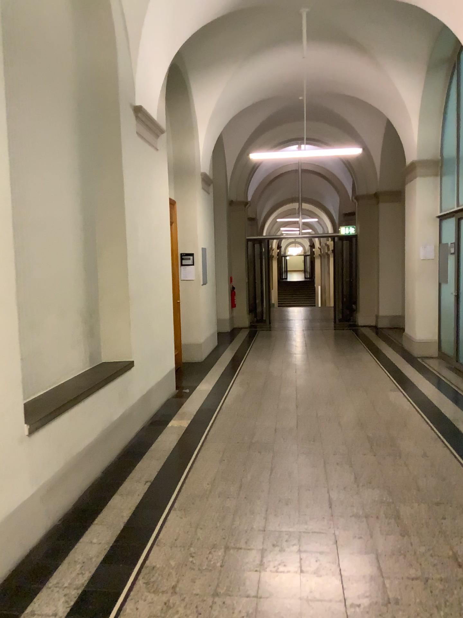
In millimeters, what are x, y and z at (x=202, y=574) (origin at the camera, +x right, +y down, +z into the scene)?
(-139, 1354, 2547)

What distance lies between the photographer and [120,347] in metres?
4.61

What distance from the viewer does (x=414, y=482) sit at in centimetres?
353

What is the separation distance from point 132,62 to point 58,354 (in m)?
2.76

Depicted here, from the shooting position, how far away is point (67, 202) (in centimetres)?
398

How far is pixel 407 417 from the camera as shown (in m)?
4.90

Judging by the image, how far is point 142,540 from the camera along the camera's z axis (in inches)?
114

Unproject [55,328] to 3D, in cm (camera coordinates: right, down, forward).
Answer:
(-125, 19, 367)

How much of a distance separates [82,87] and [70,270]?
1.62 m

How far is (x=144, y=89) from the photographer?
494 cm

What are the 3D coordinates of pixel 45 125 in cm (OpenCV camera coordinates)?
(-128, -123, 356)

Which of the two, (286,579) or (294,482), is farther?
(294,482)

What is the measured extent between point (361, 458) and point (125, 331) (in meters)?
2.28

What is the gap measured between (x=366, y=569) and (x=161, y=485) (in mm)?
1572

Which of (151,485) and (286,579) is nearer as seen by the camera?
(286,579)

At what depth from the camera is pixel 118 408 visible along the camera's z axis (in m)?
4.37

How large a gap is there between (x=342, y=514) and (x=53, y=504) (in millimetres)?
1761

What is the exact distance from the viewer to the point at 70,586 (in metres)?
2.49

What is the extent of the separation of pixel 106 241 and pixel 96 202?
0.35m

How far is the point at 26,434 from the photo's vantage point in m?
2.82
